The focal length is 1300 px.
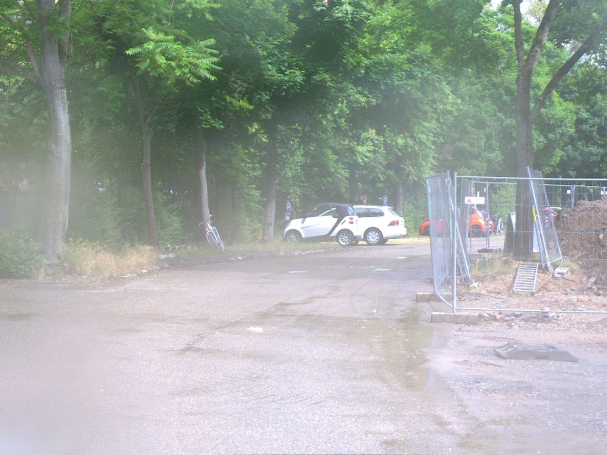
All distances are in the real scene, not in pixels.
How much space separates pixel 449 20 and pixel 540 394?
60.8 feet

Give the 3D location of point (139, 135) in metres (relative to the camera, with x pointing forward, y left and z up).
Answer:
(37.15, 4.68, 2.62)

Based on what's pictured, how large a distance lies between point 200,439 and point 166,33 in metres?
15.7

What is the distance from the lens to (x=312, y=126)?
3755 cm

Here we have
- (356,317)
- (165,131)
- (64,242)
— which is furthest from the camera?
(165,131)

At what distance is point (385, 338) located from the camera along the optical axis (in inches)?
643

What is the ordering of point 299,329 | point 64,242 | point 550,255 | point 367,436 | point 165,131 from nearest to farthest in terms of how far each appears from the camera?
point 367,436 < point 299,329 < point 64,242 < point 550,255 < point 165,131

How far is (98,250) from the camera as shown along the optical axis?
25525mm

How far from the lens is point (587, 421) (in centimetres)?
1054

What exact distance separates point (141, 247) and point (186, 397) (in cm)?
1855

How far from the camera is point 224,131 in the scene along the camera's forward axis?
35939 millimetres

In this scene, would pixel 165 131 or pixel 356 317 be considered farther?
pixel 165 131

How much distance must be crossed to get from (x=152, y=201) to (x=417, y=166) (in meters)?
28.4

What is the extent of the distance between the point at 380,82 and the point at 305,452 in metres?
29.6

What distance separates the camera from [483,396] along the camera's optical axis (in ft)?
38.7

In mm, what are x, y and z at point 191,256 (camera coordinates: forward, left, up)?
(31193, 2684, -681)

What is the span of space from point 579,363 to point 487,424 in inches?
151

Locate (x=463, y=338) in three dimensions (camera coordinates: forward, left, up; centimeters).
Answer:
(1628, -200, -138)

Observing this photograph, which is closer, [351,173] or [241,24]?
[241,24]

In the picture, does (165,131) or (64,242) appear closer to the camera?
(64,242)

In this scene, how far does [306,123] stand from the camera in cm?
3620

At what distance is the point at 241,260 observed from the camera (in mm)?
33012

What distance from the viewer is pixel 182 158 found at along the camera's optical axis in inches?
1652
